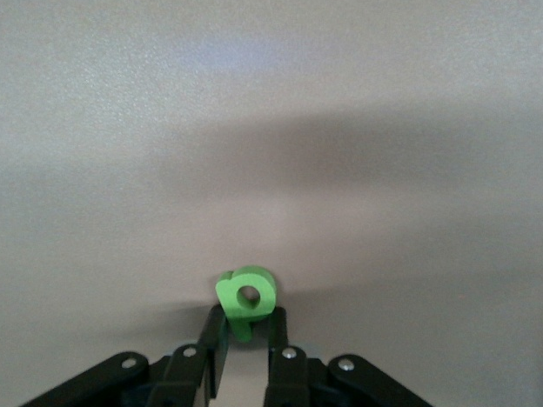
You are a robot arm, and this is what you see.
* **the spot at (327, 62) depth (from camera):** 13.0cm.
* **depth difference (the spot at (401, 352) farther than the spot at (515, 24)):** 3.5cm.
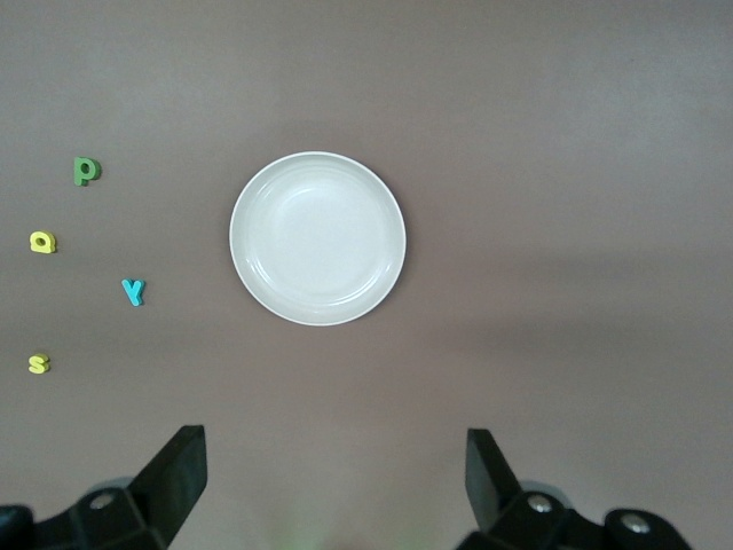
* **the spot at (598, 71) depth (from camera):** 46.8cm.
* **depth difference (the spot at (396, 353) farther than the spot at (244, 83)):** 7.6cm.
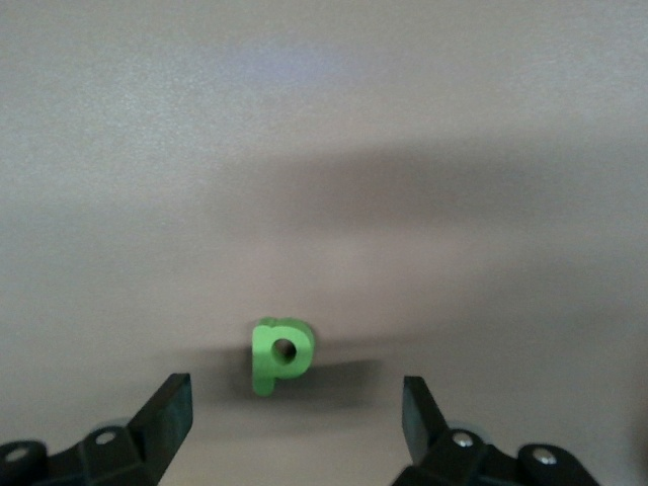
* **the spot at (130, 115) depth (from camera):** 14.6cm.
